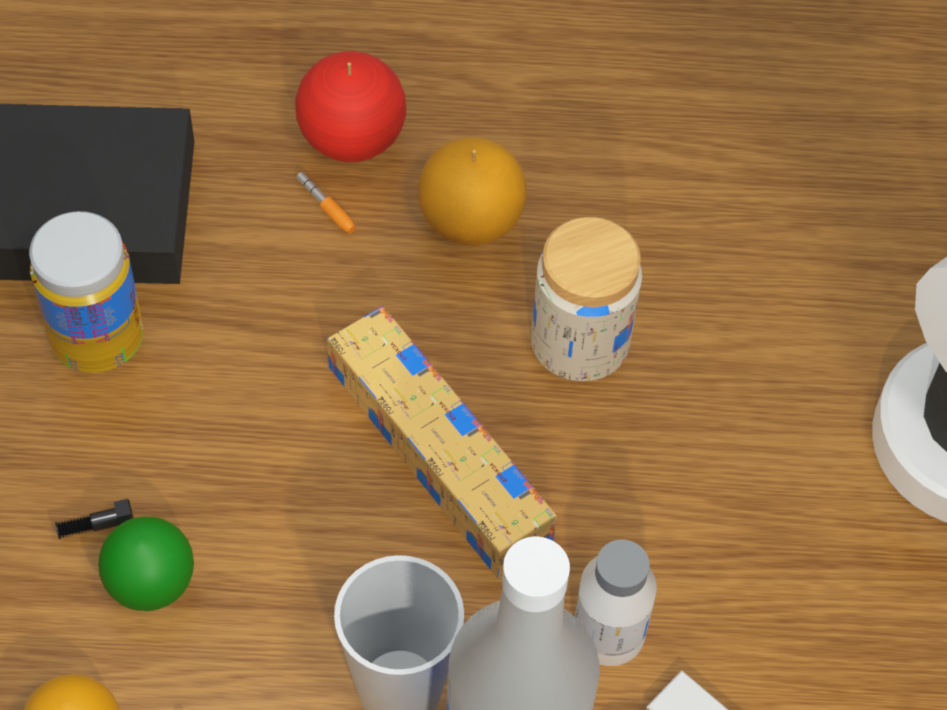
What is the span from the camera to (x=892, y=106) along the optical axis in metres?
1.46

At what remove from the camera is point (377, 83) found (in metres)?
1.37

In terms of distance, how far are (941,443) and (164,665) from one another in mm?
496

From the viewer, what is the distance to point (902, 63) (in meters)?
1.48

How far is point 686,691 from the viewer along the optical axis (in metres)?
1.20

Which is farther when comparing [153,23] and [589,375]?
[153,23]

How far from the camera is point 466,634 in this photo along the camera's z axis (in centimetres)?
101.6

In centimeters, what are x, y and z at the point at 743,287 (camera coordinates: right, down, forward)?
(18.1, -4.5, 137.2)

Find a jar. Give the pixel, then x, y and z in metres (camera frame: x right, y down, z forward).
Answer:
(86,292), at (-0.236, -0.038, 1.243)

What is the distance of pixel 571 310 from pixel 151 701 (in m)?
0.35

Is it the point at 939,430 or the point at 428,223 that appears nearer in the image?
the point at 939,430

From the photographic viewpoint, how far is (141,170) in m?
1.36

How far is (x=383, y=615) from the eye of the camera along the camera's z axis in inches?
46.71

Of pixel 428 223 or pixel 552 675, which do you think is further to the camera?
pixel 428 223

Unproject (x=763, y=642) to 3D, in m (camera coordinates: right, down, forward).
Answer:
(0.176, 0.175, 1.237)

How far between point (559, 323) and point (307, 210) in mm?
222

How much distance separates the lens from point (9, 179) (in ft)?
4.45

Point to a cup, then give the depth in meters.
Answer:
(398,632), 1.205 meters

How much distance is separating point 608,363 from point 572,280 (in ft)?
0.29
